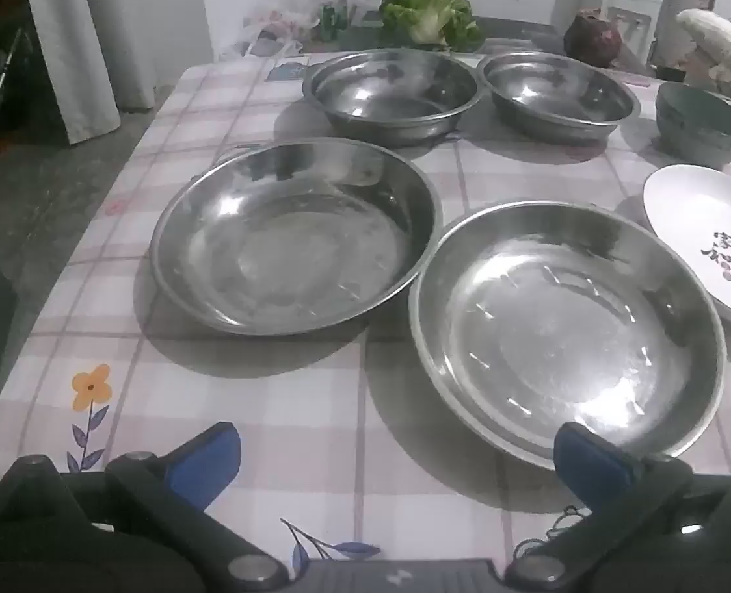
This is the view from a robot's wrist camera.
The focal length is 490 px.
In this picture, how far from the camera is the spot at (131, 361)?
28.8 centimeters.
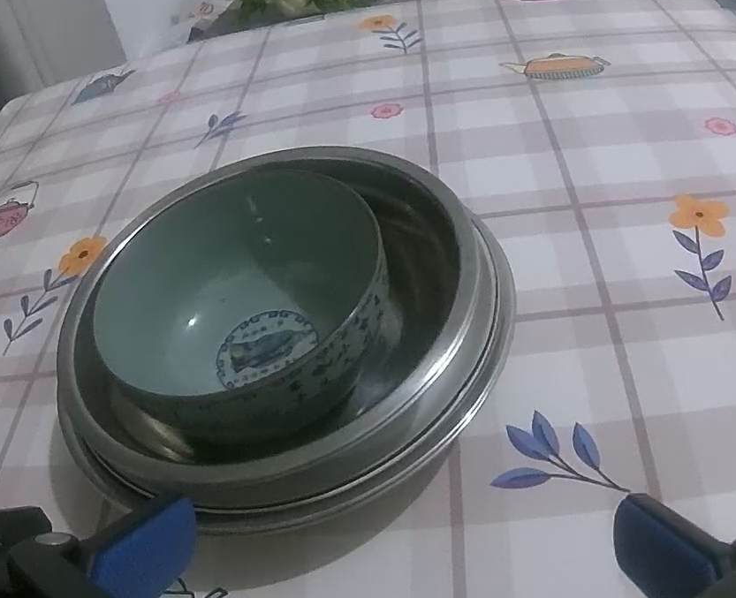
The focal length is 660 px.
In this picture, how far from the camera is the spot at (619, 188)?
33.8 centimeters.
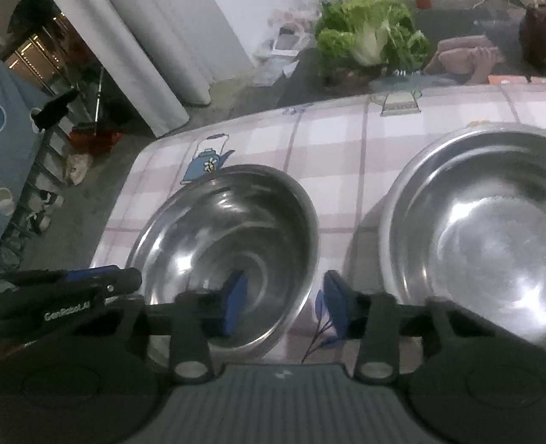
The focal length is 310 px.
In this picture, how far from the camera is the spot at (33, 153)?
166.0 centimeters.
